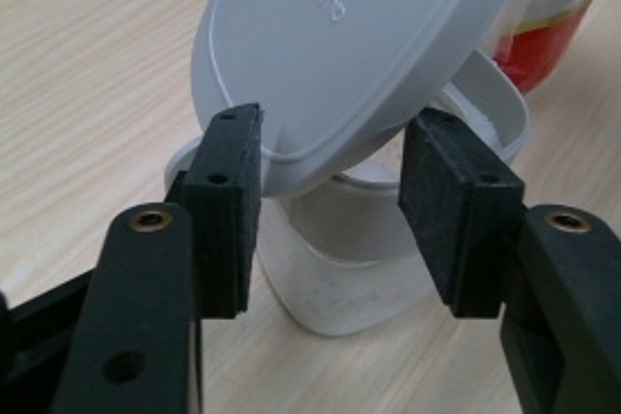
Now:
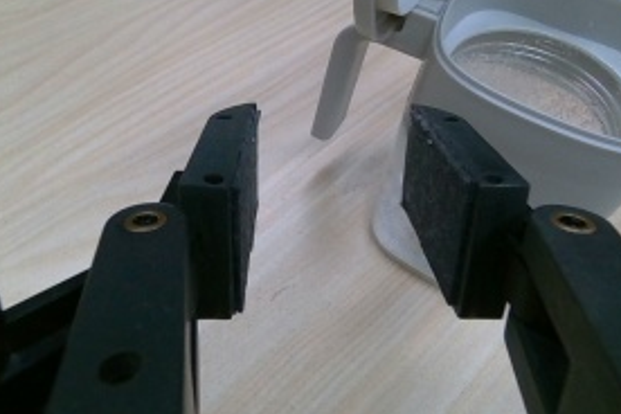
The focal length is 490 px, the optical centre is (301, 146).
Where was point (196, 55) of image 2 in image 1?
[50, 93]
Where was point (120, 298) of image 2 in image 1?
on the gripper
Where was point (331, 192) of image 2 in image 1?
hidden
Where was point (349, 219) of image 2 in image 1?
hidden
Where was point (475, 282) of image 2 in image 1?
on the gripper
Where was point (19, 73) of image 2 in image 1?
out of view
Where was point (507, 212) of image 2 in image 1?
on the gripper
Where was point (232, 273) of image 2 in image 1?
on the gripper
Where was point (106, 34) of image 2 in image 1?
out of view
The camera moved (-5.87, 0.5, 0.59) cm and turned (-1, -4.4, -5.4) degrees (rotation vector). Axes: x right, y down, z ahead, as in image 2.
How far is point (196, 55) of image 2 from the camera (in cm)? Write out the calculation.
Same point in image 1: (50, 93)
Lens distortion: small
Corrected for the turn = (50, 93) rotated by (1, 4.4, 5.4) degrees = (101, 65)
Disparity in x = 101 - 196 = -95 px
Pixels from centre = 101 - 301 = -200 px
Depth = (focal length * move right - pixels from centre * move ahead) / disparity = (490 * (-5.87) - (-200) * 0.59) / (-95) = (-2876.3 - (-118)) / (-95) = -2758.3 / (-95) = 29.0 cm
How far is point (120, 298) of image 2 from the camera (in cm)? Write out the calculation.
Same point in image 1: it moves with the camera, so can't triangulate
Estimated depth ≈ 6.0 cm
